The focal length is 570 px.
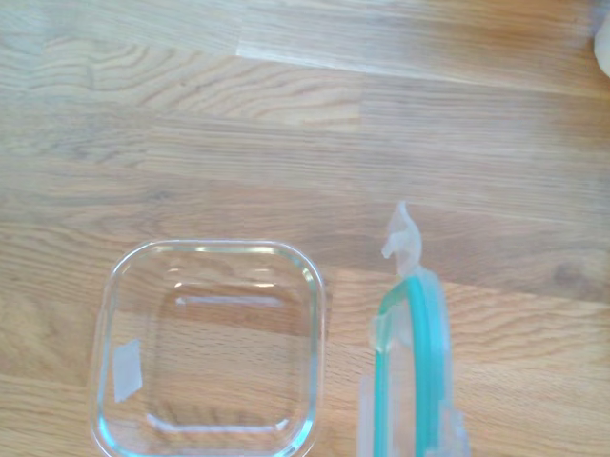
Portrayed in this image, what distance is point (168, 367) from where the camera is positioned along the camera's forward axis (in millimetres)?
370

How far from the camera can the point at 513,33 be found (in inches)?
17.23

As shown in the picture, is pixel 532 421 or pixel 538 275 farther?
pixel 538 275

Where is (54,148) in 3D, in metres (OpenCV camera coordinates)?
(-0.187, -0.061, 0.417)

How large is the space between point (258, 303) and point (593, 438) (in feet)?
0.739

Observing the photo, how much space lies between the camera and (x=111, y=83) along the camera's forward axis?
43.2 centimetres

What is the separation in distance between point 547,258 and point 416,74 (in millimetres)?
163

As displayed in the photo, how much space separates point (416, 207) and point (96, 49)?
0.271 m

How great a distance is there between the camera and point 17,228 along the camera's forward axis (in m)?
0.399

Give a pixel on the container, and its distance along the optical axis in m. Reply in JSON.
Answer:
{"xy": [211, 347], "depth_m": 0.373}

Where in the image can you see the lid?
(412, 382)

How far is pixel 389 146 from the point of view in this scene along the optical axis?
0.413 metres

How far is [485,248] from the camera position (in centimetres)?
38.9

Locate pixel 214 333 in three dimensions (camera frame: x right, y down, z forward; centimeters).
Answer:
(-6.5, 6.7, 37.6)

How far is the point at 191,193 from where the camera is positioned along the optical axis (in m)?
0.404

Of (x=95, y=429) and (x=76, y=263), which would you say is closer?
(x=95, y=429)

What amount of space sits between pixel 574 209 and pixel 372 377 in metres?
0.181

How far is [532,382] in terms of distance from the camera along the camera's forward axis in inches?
14.35

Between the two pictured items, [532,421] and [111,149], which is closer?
[532,421]
